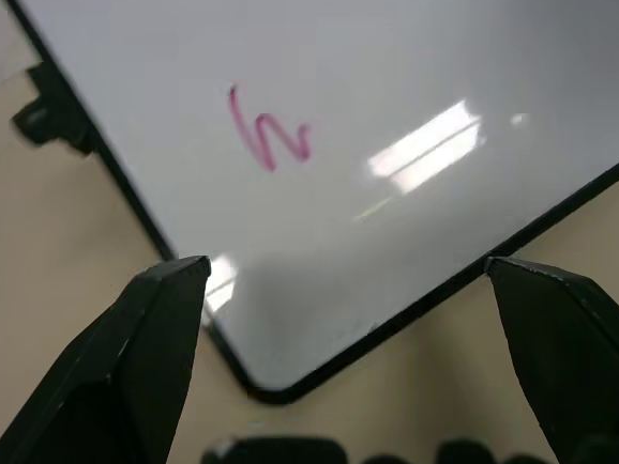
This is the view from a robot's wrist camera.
[request] Camera-to-squiggle near (263,139) range? Measure in inches. Digits only.
[reply] 5.3
[request] What's the distance to the spot at pixel (141,213) from the camera position? Measure in inches. Digits only.
[reply] 5.2
[request] How far does the camera sit from the spot at pixel (342,306)? Measure in inches. Digits only.
[reply] 4.8
[request] How far does the camera sit from the spot at pixel (362,377)? Measure in inches. Digits only.
[reply] 4.9
[request] How far is the spot at pixel (457,251) from me, looking through this camera? Measure in inches. Digits only.
[reply] 4.9
[request] The spot at pixel (66,139) closer than 7 inches to the lens?
[reply] yep
[request] Work out which of the spot at pixel (428,265) and the spot at pixel (558,282) is closer to the camera.
[reply] spot at pixel (558,282)
